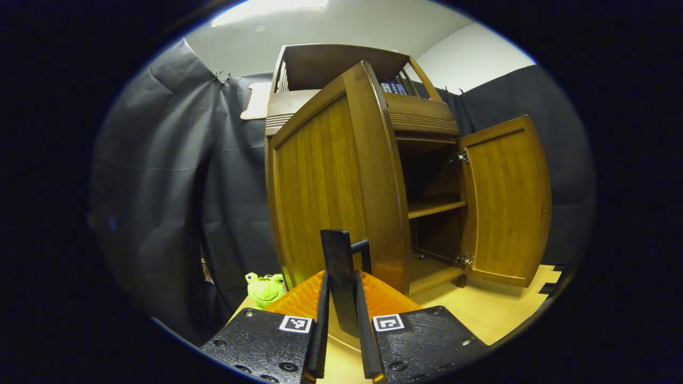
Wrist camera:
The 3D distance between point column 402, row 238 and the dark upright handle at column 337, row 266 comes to 6 cm.
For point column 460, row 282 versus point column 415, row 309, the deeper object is point column 460, row 282.
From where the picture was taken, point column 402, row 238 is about 13 cm away.
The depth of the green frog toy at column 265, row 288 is 37 cm.
